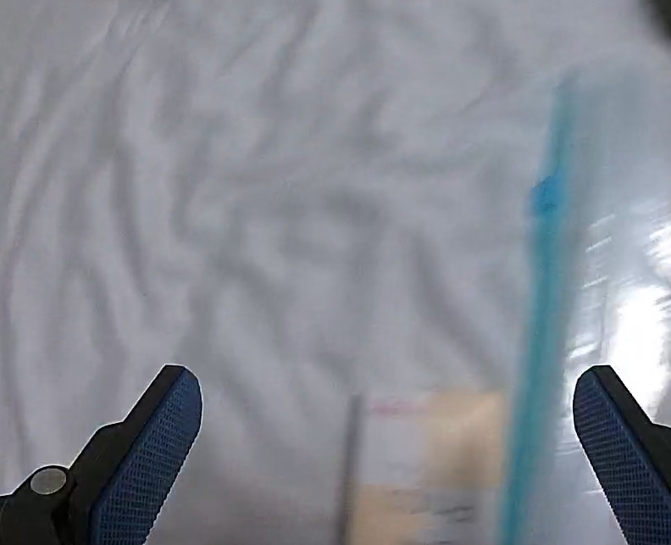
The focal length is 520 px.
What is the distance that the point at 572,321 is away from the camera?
17.3cm

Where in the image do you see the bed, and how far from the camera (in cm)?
(208, 42), 26.0 cm

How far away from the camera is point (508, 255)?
0.188 metres

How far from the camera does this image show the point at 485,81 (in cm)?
21.7

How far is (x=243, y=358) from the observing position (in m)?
0.194

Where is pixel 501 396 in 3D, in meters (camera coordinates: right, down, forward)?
(0.056, 0.043, 0.169)

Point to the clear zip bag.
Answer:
(617, 272)

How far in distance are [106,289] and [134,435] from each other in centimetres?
14.6

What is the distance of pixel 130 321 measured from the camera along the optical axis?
0.686 feet

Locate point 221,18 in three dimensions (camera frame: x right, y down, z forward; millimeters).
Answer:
(-67, -142, 266)

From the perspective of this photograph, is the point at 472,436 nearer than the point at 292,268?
Yes

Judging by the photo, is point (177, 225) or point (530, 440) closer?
point (530, 440)

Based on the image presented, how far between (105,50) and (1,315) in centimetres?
16.6

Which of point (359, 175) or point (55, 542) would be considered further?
point (359, 175)

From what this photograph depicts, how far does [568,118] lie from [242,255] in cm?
15.0

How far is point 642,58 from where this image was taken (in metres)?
0.208

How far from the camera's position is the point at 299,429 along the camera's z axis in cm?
18.0

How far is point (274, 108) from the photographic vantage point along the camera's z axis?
233 mm

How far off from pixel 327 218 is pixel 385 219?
0.023 m
